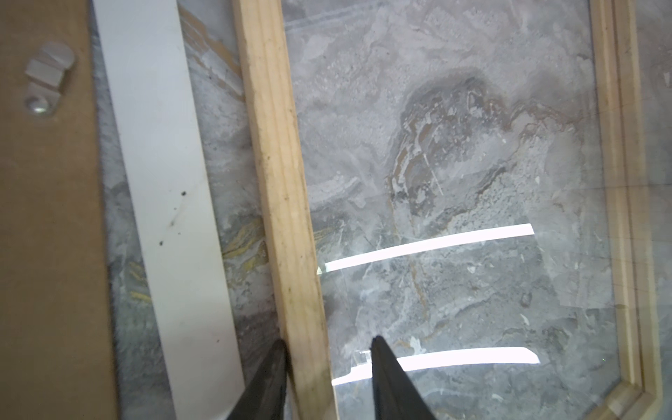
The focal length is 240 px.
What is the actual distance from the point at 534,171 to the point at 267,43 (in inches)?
8.00

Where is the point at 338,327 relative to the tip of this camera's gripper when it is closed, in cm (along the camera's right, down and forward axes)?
(0.5, 0.0, 2.0)

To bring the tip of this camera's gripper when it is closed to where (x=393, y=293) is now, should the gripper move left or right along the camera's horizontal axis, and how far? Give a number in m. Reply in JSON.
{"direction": "right", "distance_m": 0.035}

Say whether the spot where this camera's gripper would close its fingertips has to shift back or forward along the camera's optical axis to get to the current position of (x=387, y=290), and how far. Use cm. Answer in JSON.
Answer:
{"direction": "forward", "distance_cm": 3.2}

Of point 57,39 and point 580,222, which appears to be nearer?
point 57,39

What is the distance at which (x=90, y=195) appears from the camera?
78mm

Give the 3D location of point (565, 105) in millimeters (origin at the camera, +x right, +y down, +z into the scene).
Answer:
(197, -87, 197)

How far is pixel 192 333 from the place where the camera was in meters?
0.091

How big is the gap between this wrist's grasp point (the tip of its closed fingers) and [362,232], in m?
0.053

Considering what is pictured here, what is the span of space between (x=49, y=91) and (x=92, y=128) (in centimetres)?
1.4

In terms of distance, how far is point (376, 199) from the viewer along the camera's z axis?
0.406 ft

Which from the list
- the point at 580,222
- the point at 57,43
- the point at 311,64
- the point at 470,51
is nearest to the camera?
the point at 57,43

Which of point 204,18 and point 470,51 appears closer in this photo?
point 204,18

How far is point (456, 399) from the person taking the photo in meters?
0.144

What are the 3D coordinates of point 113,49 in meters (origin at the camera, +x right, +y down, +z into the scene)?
(-0.075, -0.054, 0.082)

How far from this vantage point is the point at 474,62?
0.155 metres

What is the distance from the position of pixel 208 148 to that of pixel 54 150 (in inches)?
1.74

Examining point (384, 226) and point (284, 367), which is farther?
point (384, 226)

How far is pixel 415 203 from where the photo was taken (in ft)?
0.440

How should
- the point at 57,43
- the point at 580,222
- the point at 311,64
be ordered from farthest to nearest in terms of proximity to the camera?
the point at 580,222, the point at 311,64, the point at 57,43

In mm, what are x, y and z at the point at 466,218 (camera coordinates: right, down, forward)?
(87, 2, 150)

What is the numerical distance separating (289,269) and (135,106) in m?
0.077

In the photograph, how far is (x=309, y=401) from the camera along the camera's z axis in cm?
8.8

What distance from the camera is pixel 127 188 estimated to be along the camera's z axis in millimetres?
84

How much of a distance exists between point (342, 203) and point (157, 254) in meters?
0.078

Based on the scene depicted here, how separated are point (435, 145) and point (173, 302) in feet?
0.490

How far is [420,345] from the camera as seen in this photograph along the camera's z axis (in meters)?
0.134
